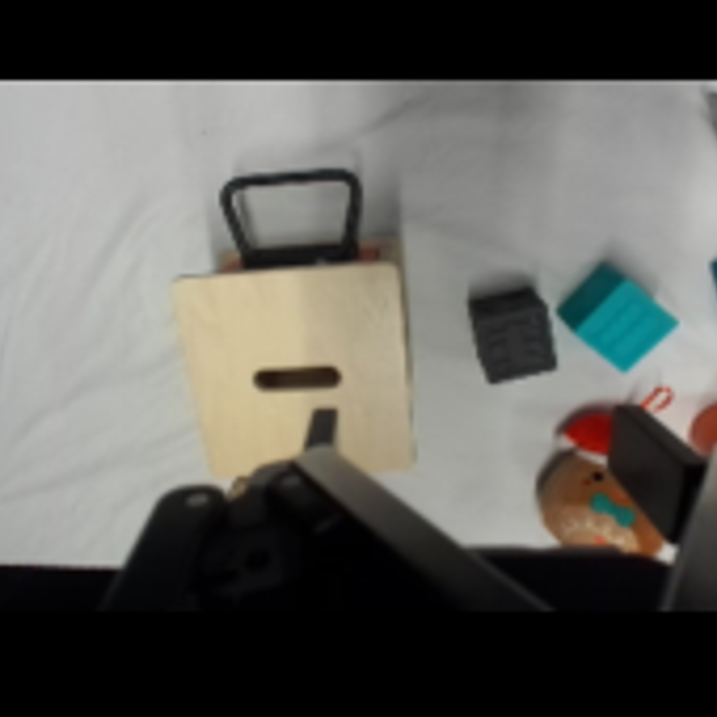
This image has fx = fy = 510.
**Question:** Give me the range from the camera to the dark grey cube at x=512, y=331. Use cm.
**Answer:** The depth is 39.8cm.

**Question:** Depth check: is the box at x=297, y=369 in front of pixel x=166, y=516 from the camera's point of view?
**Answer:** nope

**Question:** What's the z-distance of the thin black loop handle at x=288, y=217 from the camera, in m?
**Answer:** About 0.427m from the camera.

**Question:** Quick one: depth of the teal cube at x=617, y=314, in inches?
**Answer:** I'd say 15.2in.

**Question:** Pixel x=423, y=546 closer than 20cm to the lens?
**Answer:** yep

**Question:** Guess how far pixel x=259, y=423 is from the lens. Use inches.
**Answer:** Its depth is about 14.7in.

